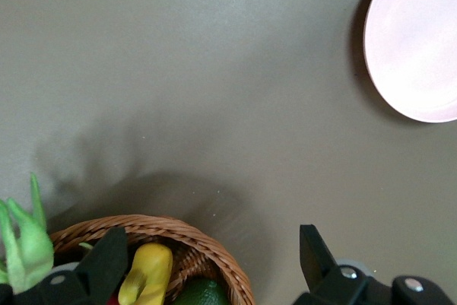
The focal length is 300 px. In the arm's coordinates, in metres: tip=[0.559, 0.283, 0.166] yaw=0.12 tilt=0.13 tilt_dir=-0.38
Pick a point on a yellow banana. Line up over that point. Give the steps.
Yellow banana: at (138, 293)
Spot straight below the gripper: (204, 151)
Gap right in the image ≈ -0.057 m
Gap up in the image ≈ -0.082 m
Image right, in the arm's axes = (cos(yaw), sin(yaw)) = (cos(0.12), sin(0.12)) = (0.993, 0.120)
Image up, in the arm's axes = (-sin(yaw), cos(yaw)) = (-0.120, 0.993)
Move = gap right × image right + gap up × image up = -0.057 × (0.993, 0.120) + (-0.082) × (-0.120, 0.993) = (-0.047, -0.088) m
New position = tip + move = (0.559, 0.283) + (-0.047, -0.088) = (0.512, 0.195) m
Length of the move = √((-0.047)² + (-0.088)²) = 0.100 m
Lined up before moving (within 0.02 m)? 0.100 ≥ 0.02, so no
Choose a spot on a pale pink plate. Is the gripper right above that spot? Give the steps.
Pale pink plate: at (419, 27)
Spot straight below the gripper: (204, 151)
Gap right in the image ≈ 0.251 m
Gap up in the image ≈ 0.134 m
Image right, in the arm's axes = (cos(yaw), sin(yaw)) = (cos(0.12), sin(0.12)) = (0.993, 0.120)
Image up, in the arm's axes = (-sin(yaw), cos(yaw)) = (-0.120, 0.993)
Move = gap right × image right + gap up × image up = 0.251 × (0.993, 0.120) + 0.134 × (-0.120, 0.993) = (0.233, 0.163) m
New position = tip + move = (0.559, 0.283) + (0.233, 0.163) = (0.792, 0.446) m
Length of the move = √(0.233² + 0.163²) = 0.284 m
Lined up (within 0.02 m)? 0.284 ≥ 0.02, so no
